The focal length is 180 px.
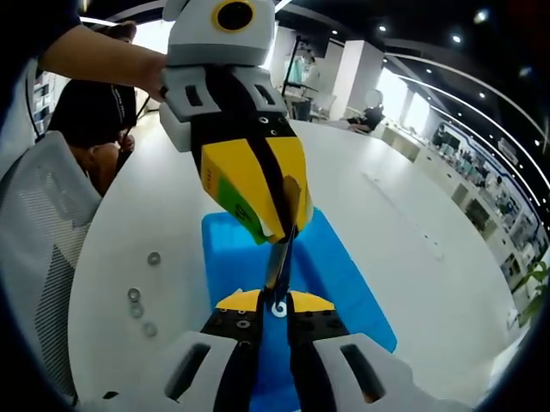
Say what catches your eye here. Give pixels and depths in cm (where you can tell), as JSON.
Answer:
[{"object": "container", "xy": [344, 284], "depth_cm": 15.1}, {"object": "small washer", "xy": [279, 310]}, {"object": "grey mesh chair", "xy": [43, 249]}]

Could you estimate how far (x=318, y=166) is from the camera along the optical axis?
1.332ft

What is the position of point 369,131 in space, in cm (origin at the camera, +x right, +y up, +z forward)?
(108.2, 91.9, 178.8)

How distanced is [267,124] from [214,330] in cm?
10.3

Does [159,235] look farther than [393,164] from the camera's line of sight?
No

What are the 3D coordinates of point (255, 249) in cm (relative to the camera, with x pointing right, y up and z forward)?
(-2.3, -4.3, 19.6)

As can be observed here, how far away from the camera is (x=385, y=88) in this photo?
3118 mm

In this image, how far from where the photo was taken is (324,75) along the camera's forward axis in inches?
124.00

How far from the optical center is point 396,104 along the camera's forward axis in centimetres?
332.9

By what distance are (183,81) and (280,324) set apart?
201 mm

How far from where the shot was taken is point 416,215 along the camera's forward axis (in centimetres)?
34.4

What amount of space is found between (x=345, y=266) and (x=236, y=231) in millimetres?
107

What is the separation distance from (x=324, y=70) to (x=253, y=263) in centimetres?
444.8

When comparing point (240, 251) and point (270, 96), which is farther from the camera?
point (240, 251)

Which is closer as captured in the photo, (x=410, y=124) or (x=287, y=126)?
(x=287, y=126)

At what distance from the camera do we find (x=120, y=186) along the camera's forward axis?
22.8cm

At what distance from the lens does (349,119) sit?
1.920 meters

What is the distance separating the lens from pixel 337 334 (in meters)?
0.060
